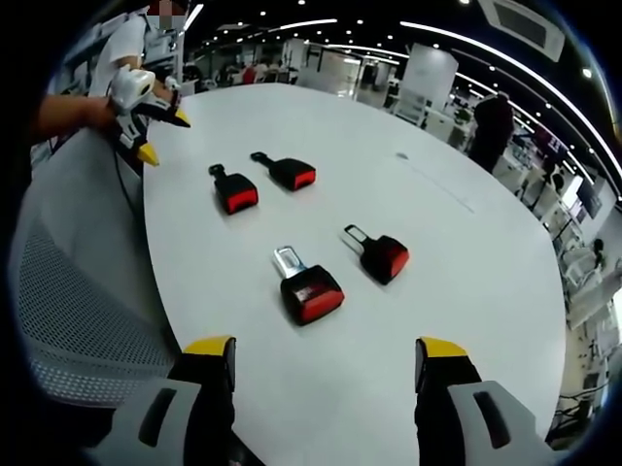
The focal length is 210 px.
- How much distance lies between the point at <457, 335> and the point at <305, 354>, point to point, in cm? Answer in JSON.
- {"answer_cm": 18.9}
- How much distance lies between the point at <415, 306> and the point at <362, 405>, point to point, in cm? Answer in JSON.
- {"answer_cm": 13.0}
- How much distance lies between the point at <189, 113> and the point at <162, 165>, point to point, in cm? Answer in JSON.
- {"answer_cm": 55.2}
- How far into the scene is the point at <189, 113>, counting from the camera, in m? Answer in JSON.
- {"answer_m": 0.657}
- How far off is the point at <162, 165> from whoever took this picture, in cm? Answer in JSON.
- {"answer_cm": 34.9}
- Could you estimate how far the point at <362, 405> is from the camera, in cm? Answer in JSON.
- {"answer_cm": 14.2}
